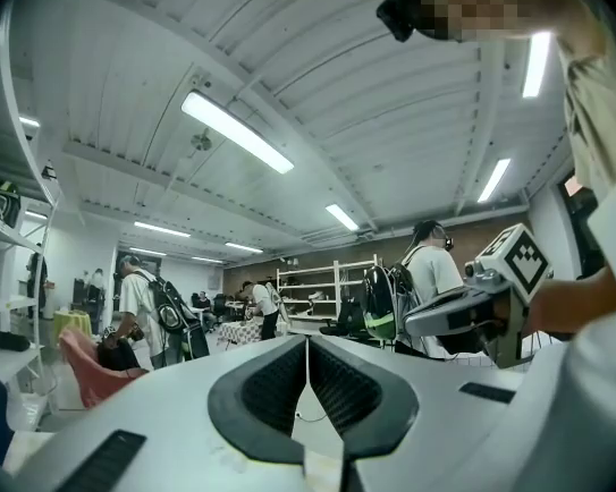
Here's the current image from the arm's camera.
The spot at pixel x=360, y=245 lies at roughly 461 centimeters from the camera.
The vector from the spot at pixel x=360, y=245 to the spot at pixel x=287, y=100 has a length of 388 centimeters.
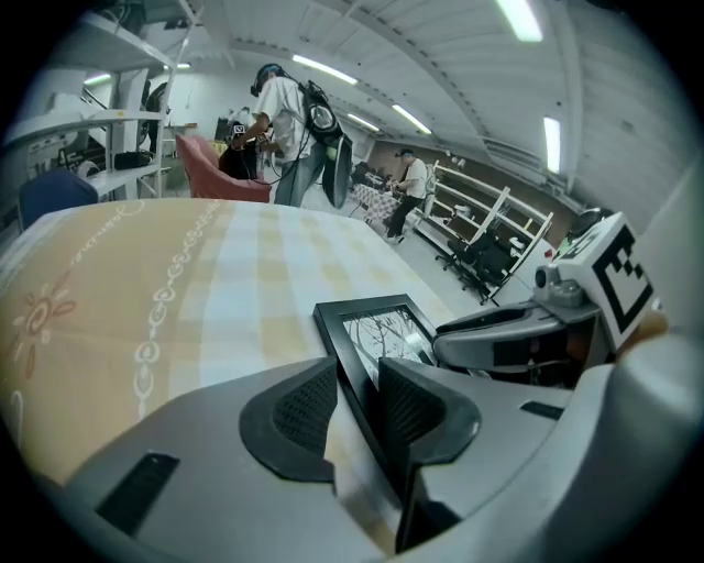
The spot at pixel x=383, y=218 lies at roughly 277 centimeters from the camera.
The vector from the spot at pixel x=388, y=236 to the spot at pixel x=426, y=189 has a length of 105 centimeters.
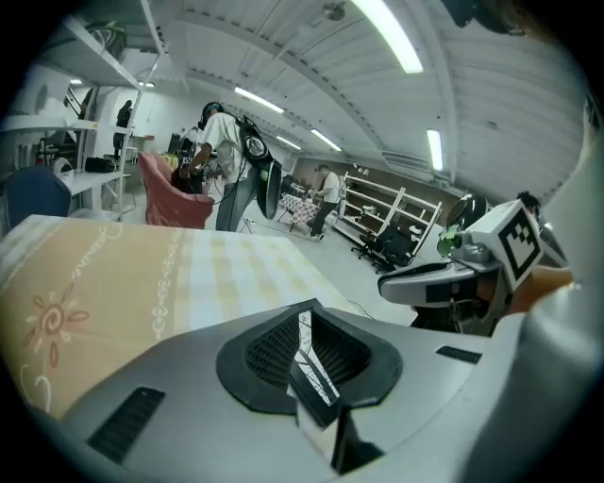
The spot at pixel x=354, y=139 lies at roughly 354 centimeters from the camera.
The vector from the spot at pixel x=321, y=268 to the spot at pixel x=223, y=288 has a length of 207 centimeters.
